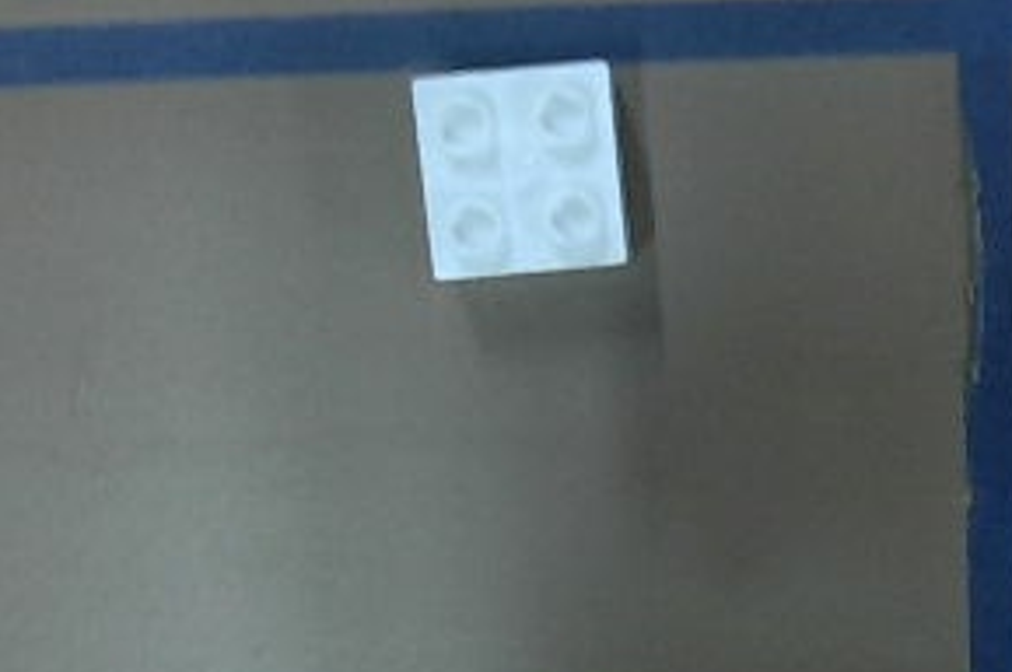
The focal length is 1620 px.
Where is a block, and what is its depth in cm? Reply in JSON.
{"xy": [516, 141], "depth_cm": 26.0}
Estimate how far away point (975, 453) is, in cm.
28.5
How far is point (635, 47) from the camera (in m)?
0.28
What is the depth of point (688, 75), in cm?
27.7
